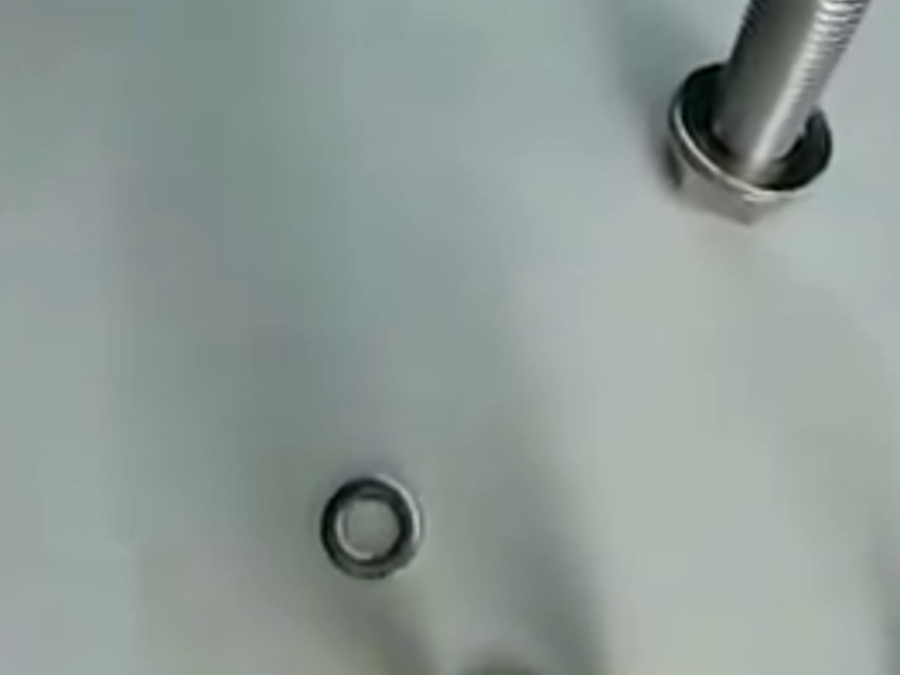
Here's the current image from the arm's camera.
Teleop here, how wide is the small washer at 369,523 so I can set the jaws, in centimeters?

roughly 1.9 cm

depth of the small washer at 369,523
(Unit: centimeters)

roughly 13.5 cm

